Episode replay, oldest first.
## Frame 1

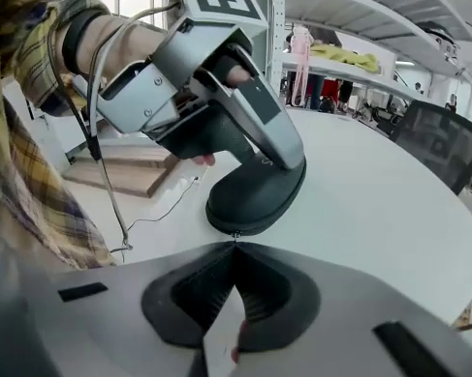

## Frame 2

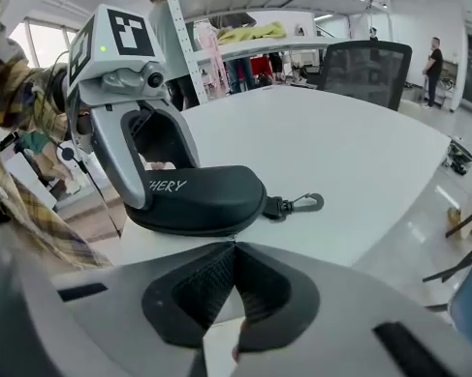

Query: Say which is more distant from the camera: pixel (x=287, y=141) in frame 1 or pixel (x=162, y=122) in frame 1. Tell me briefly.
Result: Pixel (x=287, y=141) in frame 1 is deeper.
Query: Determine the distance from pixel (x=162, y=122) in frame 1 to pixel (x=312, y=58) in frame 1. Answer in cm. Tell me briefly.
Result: Approximately 85.6 centimetres.
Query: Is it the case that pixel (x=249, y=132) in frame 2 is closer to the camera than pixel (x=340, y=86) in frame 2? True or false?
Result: True
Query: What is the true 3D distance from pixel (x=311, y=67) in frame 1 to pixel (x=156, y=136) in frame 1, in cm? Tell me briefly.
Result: Roughly 91.6 centimetres in a straight line.
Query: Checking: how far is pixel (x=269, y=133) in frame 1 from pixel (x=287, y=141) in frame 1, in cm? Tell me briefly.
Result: approx 1.9 centimetres
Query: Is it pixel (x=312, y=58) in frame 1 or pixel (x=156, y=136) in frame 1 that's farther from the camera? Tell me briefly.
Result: Pixel (x=312, y=58) in frame 1 sits farther back.
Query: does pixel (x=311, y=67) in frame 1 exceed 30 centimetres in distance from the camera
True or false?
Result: True
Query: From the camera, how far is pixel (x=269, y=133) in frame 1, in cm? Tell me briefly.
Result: About 10.1 centimetres.
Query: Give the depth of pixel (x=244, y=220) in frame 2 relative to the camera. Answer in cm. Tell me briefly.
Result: About 11.3 centimetres.
